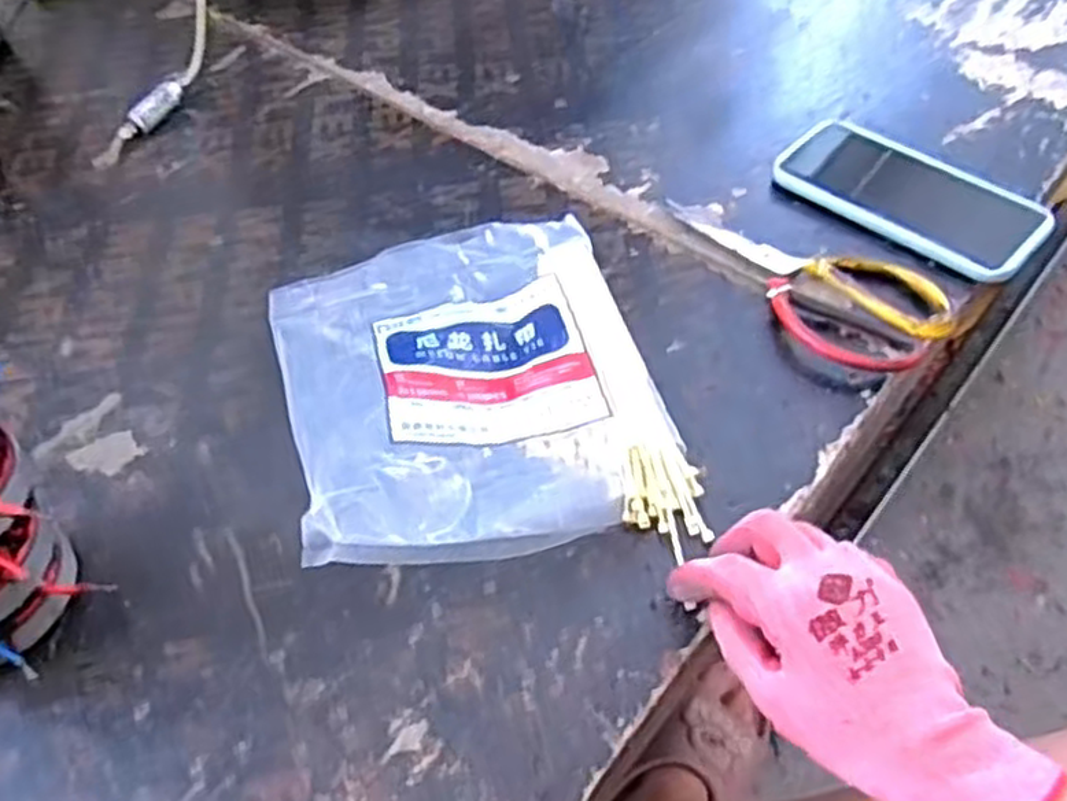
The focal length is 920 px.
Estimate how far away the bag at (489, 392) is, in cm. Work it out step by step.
Opposite edges: (286, 412), (669, 412)
Real size parallel to the image plane: about 21.5 cm
Size in pixels = 669 - 286 = 383 px
Distance = focal length * real size / size in pixels = 920 * 21.5 / 383 = 51.6 cm
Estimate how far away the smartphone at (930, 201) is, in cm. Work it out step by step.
Opposite edges: (786, 147), (1032, 255)
Real size parallel to the image plane: about 17.7 cm
Size in pixels = sqrt((1032 - 786)^2 + (255 - 147)^2) = 269 px
Distance = focal length * real size / size in pixels = 920 * 17.7 / 269 = 60.5 cm
